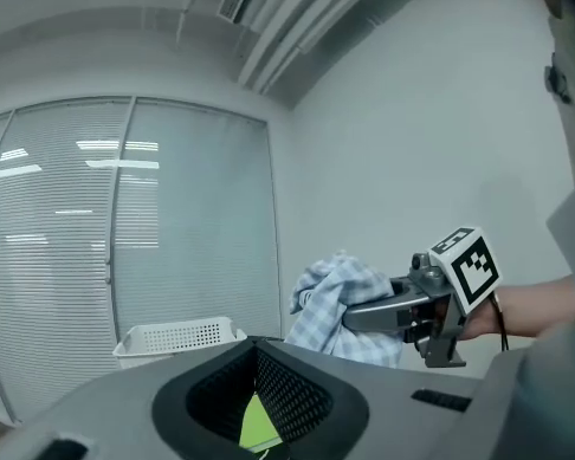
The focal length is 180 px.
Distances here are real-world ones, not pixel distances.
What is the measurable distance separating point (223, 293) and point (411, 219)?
1108 millimetres

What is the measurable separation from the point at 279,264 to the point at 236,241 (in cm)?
35.2

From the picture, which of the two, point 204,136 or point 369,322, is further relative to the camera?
point 204,136

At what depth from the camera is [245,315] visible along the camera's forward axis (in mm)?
1044

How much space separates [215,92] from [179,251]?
1301 millimetres

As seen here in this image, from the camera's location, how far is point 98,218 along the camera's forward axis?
64.6 centimetres

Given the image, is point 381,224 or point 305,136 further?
point 305,136

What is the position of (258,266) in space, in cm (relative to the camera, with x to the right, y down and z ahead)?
(-19.1, 24.5, 116.4)

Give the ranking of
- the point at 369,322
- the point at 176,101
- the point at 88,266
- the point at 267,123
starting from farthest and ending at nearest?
the point at 267,123
the point at 176,101
the point at 88,266
the point at 369,322

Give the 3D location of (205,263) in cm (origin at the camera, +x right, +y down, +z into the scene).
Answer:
(-48.4, 19.2, 96.7)

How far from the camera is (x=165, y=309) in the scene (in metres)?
0.780

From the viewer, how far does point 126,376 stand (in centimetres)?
4.0

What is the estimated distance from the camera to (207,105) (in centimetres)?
114.1

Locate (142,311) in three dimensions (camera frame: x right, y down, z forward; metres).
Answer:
(-0.780, 0.435, 0.707)

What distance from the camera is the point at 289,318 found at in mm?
1209

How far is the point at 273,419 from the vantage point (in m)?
0.068

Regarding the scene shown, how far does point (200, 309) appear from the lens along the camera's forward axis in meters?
0.894

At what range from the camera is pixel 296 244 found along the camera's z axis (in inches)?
53.54

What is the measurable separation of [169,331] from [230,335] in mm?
227

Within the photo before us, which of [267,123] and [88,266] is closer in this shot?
[88,266]

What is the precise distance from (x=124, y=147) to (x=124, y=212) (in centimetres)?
43.8

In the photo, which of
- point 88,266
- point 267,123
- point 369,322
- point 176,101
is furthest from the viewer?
point 267,123

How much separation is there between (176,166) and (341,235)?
113.4cm
